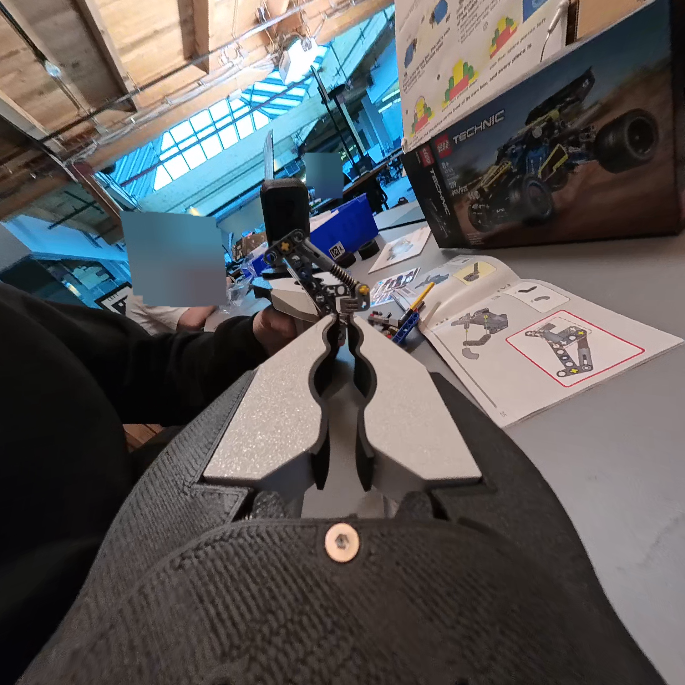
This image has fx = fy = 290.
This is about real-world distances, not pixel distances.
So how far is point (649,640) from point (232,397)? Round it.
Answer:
The vector from point (649,640) to point (232,397) has a length of 0.15 m.
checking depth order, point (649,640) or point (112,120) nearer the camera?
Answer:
Measured from the camera, the closer of point (649,640) and point (112,120) is point (649,640).
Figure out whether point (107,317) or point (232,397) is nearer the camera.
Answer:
The nearer to the camera, of point (232,397) and point (107,317), is point (232,397).
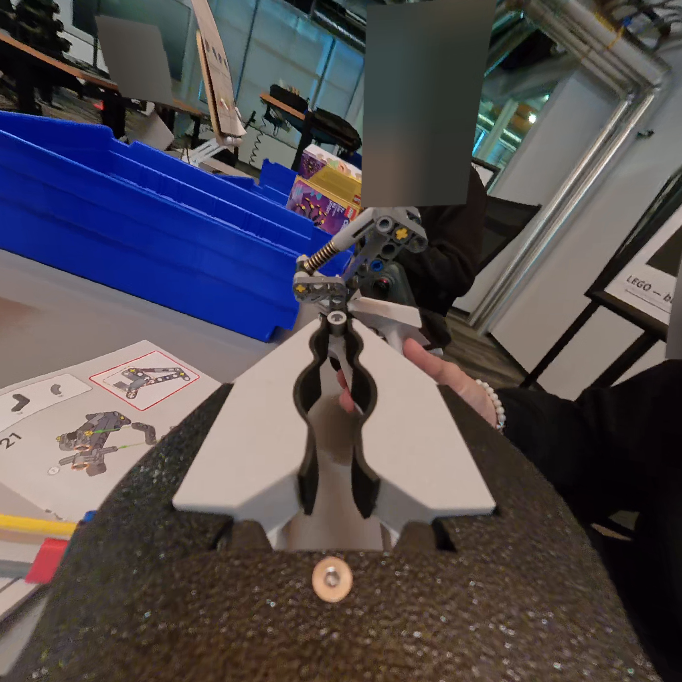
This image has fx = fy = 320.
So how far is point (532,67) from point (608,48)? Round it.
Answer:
The vector from point (532,67) to point (608,48) has a length of 1.45 m.
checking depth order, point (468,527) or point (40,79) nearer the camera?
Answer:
Measured from the camera, the closer of point (468,527) and point (40,79) is point (468,527).
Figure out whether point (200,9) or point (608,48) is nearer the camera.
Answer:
The nearer to the camera, of point (608,48) and point (200,9), is point (200,9).
